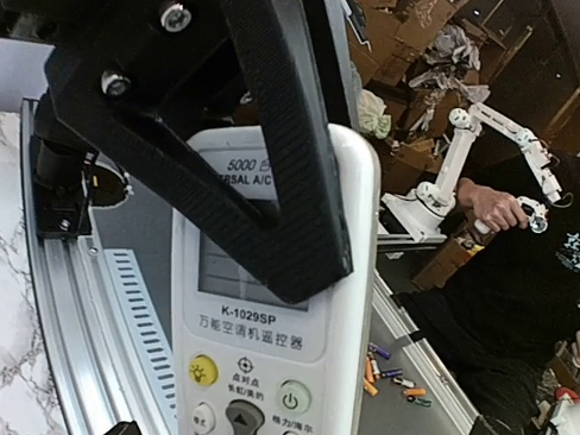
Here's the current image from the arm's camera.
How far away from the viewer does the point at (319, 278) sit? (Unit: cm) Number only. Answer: 7.4
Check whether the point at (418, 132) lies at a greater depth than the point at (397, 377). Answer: Yep
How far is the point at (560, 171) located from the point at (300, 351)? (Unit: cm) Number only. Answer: 94.5
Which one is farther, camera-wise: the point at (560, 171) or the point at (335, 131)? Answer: point at (560, 171)
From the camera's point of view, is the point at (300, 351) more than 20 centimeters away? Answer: Nope
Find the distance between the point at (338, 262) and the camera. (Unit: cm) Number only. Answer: 7.2
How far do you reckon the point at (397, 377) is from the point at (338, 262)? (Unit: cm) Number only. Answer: 53.3
